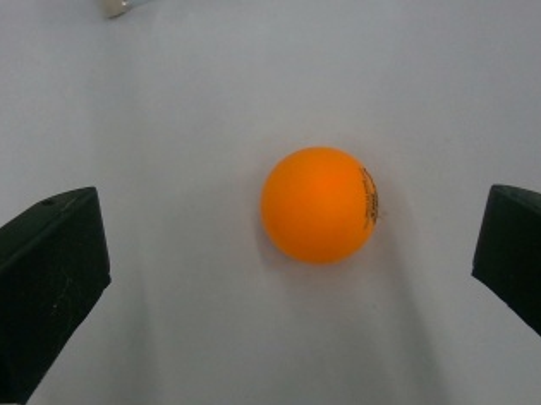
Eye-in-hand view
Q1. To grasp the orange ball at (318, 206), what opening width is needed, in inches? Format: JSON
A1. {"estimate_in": 1.5}

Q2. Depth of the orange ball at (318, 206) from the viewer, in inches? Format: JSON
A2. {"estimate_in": 4.6}

